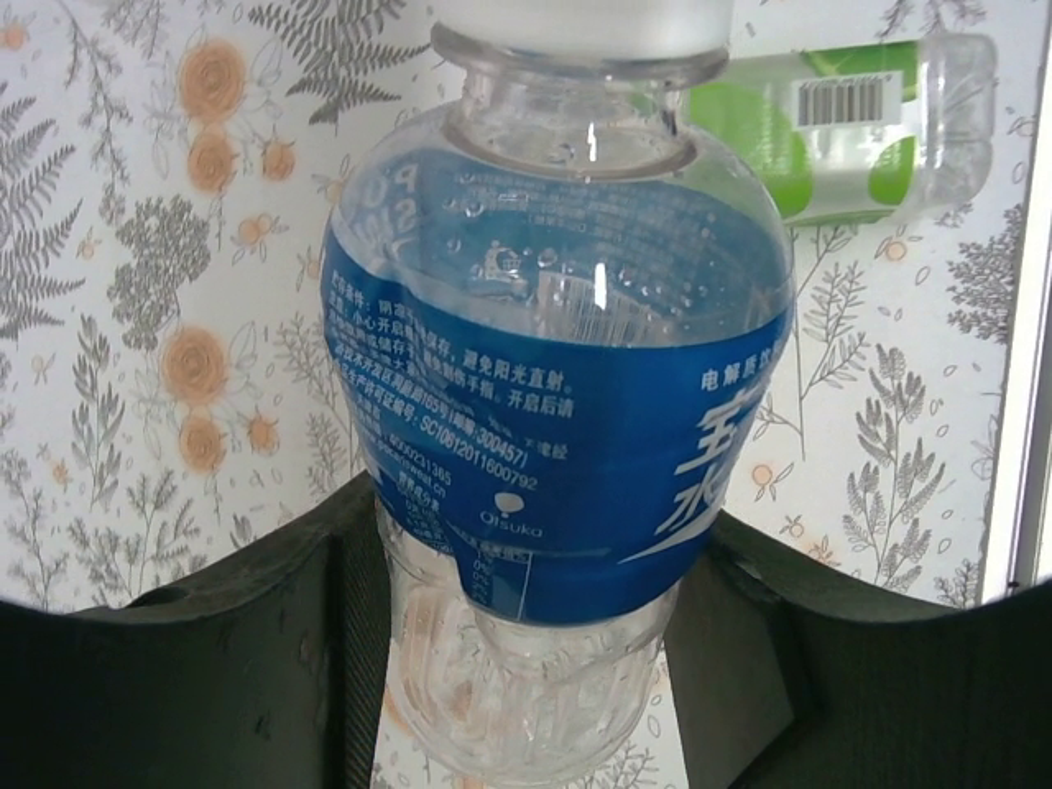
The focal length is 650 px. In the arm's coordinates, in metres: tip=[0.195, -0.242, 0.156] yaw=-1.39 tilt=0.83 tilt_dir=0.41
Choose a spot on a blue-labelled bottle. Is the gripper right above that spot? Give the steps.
Blue-labelled bottle: pixel (556, 280)
Going straight down, the gripper lands at: (525, 476)
Error right in the image ≈ 0.024 m
Error up in the image ≈ 0.036 m
Image right, in the arm's axes = (cos(yaw), sin(yaw)) = (cos(-1.39), sin(-1.39)) = (0.180, -0.984)
Image up, in the arm's axes = (-sin(yaw), cos(yaw)) = (0.984, 0.180)
Move = error right × image right + error up × image up = 0.024 × (0.180, -0.984) + 0.036 × (0.984, 0.180) = (0.040, -0.017) m
Goal = tip + move = (0.195, -0.242) + (0.040, -0.017) = (0.235, -0.259) m
Length of the move = √(0.040² + (-0.017)²) = 0.043 m
Lined up (within 0.02 m)? 0.043 ≥ 0.02, so no
